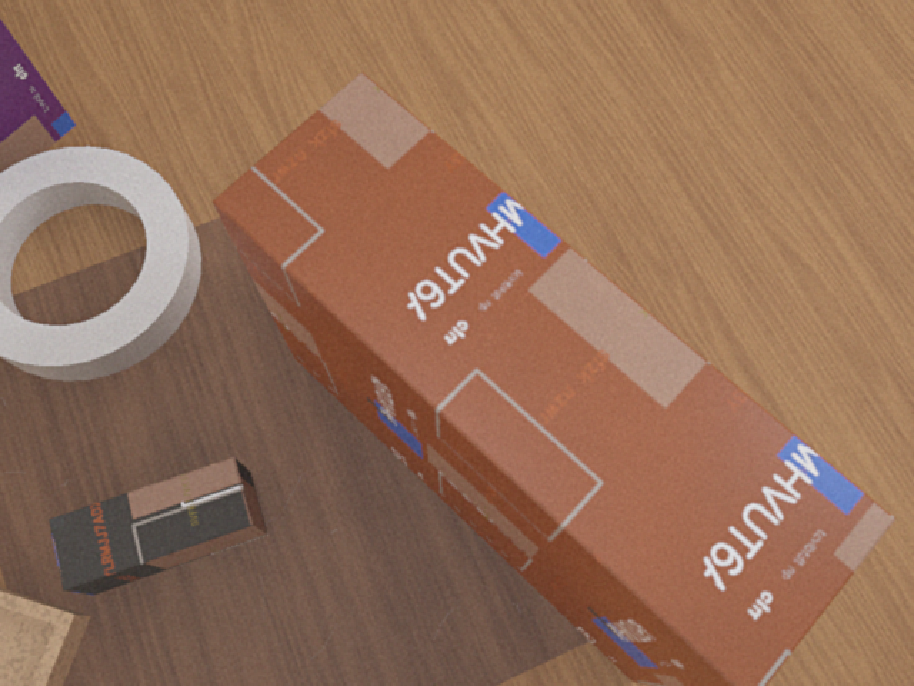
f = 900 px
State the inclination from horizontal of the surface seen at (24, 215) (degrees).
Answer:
90
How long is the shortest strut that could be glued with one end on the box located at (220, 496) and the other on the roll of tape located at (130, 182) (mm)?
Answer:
69
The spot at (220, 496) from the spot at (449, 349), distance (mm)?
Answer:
164
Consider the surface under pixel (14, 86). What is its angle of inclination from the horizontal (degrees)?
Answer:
90
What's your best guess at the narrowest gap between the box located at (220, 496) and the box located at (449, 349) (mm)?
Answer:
52
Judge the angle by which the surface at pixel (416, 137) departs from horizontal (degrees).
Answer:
0
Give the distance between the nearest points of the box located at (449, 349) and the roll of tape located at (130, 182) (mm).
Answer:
60
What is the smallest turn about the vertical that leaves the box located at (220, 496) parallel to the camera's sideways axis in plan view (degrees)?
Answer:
19
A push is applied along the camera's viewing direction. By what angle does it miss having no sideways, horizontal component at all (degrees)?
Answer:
19
